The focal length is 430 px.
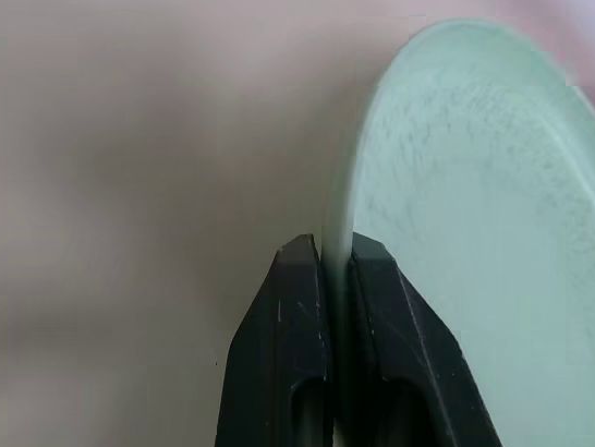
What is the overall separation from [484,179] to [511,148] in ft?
0.098

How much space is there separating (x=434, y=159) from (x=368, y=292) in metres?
0.091

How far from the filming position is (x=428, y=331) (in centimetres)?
6.8

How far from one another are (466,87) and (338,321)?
0.128 metres

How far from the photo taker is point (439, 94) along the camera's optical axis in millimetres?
155

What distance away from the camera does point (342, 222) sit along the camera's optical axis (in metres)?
0.085

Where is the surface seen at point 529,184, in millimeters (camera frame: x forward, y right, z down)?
(187, 100, -17)

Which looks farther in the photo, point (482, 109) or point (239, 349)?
point (482, 109)

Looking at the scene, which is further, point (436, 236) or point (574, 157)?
point (574, 157)

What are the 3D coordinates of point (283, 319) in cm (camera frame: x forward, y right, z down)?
(6.7, -0.2, 1.5)

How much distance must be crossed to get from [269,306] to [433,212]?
3.46 inches

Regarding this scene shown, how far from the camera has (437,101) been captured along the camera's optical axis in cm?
15.4

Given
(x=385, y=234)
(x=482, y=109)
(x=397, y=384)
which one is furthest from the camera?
(x=482, y=109)

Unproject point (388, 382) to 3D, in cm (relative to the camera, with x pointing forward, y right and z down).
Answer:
(6.2, 1.3, 2.2)

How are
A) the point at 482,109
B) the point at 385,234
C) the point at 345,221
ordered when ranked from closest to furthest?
the point at 345,221
the point at 385,234
the point at 482,109

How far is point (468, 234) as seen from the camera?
15.0cm

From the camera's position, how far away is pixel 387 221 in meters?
0.126

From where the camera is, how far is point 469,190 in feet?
0.518

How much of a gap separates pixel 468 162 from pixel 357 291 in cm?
10.9

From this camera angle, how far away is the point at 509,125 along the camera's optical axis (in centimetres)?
18.4

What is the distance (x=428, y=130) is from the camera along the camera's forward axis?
14.9cm

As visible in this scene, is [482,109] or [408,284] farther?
[482,109]
